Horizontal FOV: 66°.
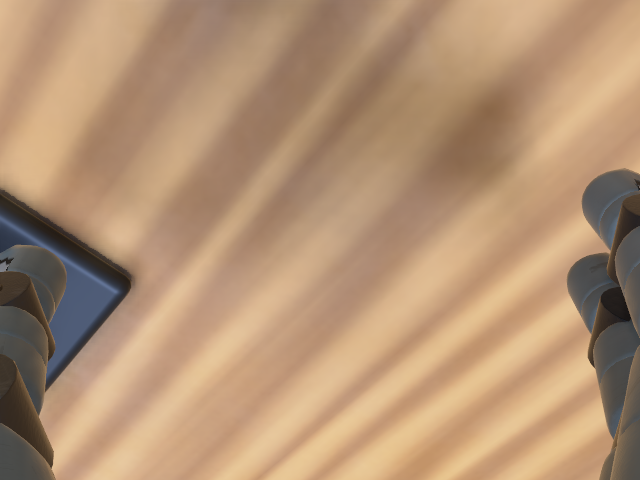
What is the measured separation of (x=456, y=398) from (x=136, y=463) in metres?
0.17

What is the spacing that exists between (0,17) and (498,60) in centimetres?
16.8

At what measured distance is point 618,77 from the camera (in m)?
0.17

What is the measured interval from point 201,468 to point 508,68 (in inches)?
9.43

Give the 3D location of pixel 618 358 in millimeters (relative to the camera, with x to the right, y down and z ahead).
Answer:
(58, 23, 96)

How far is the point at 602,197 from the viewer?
11.3cm

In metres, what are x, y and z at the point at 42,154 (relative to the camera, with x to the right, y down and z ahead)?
(-0.104, -0.032, 0.184)

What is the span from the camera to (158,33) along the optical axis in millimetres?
166

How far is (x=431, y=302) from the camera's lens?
0.709 ft

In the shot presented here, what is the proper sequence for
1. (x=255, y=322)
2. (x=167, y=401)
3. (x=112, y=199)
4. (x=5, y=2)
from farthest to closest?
1. (x=167, y=401)
2. (x=255, y=322)
3. (x=112, y=199)
4. (x=5, y=2)

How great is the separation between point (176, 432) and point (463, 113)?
20.3cm

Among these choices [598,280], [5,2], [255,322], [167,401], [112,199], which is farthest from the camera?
[167,401]

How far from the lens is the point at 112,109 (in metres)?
0.18

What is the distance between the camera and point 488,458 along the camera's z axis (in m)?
0.26

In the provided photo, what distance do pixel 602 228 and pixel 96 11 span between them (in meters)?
0.16

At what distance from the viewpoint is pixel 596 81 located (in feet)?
0.57

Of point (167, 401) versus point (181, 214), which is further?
point (167, 401)

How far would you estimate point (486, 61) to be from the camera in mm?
171

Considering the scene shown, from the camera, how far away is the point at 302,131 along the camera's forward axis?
0.595 feet

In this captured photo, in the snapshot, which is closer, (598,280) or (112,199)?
(598,280)

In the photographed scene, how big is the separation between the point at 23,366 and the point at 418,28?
0.15 meters

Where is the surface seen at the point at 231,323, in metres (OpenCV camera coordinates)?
(-0.039, 0.037, 0.220)
